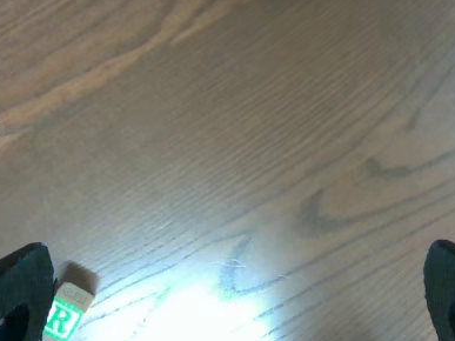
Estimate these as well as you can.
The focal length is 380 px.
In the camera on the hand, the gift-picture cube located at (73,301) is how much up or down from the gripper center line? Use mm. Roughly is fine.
Down: 182 millimeters
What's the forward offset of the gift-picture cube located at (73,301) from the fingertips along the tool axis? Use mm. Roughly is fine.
150 millimeters
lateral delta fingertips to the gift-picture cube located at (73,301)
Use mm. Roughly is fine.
Left: 130 millimeters
